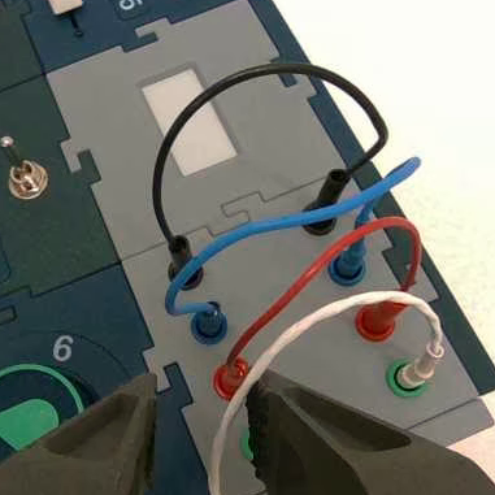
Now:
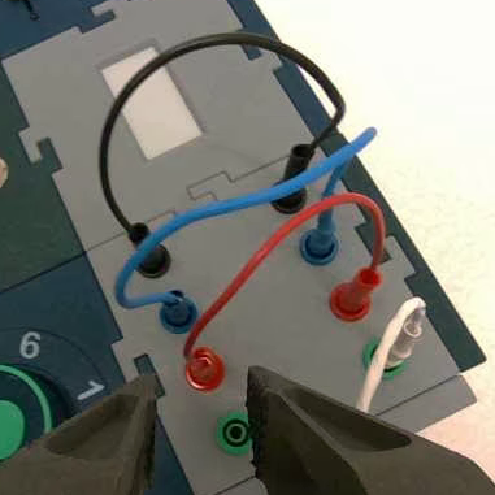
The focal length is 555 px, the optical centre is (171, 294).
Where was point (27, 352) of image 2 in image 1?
[60, 355]
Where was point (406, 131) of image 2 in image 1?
[425, 163]
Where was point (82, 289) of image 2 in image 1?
[116, 296]
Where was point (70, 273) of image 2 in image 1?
[104, 281]
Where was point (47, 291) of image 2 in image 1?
[82, 297]
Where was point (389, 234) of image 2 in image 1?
[414, 259]
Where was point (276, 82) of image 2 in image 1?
[309, 108]
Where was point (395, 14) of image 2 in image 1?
[419, 51]
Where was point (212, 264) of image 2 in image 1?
[243, 279]
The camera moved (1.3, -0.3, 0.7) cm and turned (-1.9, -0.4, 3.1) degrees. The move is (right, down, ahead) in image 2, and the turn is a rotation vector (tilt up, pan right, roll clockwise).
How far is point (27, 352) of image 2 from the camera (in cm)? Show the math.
Same point in image 1: (60, 355)
Lens distortion: small
Corrected for the turn = (60, 355) rotated by (1.9, 0.4, -3.1) degrees = (67, 342)
Parallax in x = 67 - 27 = 40 px
Pixels from centre = 67 - 171 = -104 px
Depth = (focal length · move right - pixels from centre · move ahead) / parallax = (555 · 1.3 - (-104) · 0.7) / 40 = (721.5 - (-72.8)) / 40 = 794.3 / 40 = 19.9 cm
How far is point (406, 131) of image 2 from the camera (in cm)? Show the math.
Same point in image 1: (425, 163)
Lens distortion: small
Corrected for the turn = (425, 163) rotated by (1.9, 0.4, -3.1) degrees = (424, 129)
Parallax in x = 424 - 406 = 18 px
Pixels from centre = 424 - 171 = 253 px
Depth = (focal length · move right - pixels from centre · move ahead) / parallax = (555 · 1.3 - 253 · 0.7) / 18 = (721.5 - 177.1) / 18 = 544.4 / 18 = 30.2 cm
